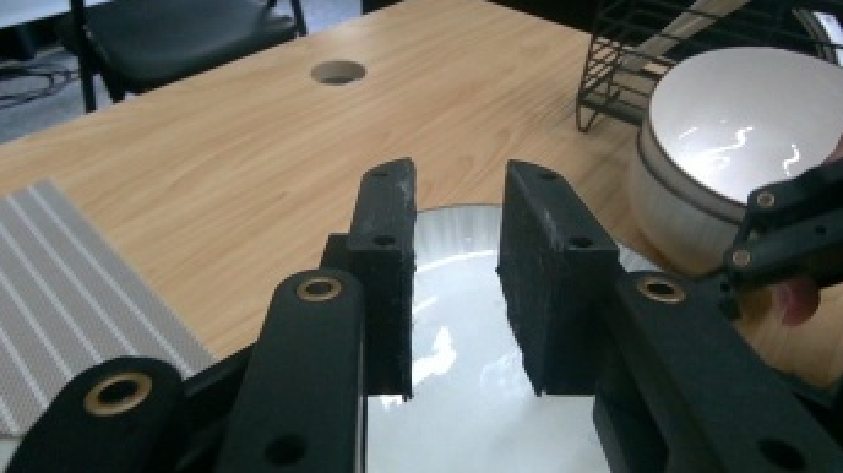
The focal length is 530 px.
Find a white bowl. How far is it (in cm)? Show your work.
Pixel: (751, 109)
Endpoints: (638, 222), (805, 56)
Apparent span = √((805 − 638)² + (222 − 56)²) = 235 px
True span ≈ 12.5 cm
Distance = focal length × true span ÷ apparent span = 530 × 12.5 ÷ 235 = 28.2 cm
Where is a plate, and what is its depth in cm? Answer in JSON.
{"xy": [476, 430], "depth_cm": 21.4}
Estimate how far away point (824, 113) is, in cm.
26.9
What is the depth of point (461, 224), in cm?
27.4
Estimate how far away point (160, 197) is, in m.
0.340
